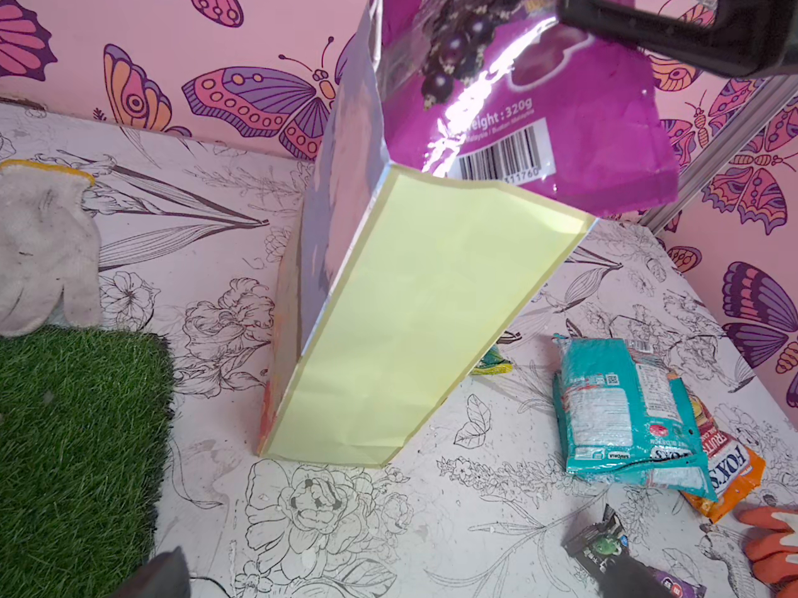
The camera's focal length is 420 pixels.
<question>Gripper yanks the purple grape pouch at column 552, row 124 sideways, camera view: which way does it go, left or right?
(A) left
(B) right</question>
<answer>(A) left</answer>
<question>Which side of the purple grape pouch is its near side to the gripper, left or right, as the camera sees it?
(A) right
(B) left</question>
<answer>(B) left</answer>
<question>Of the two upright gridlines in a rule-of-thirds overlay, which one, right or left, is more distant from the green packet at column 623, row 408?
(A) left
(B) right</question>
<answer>(A) left</answer>
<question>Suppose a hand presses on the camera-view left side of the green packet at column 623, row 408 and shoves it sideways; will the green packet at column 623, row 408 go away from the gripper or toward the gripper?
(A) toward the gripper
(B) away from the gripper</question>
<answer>(B) away from the gripper</answer>
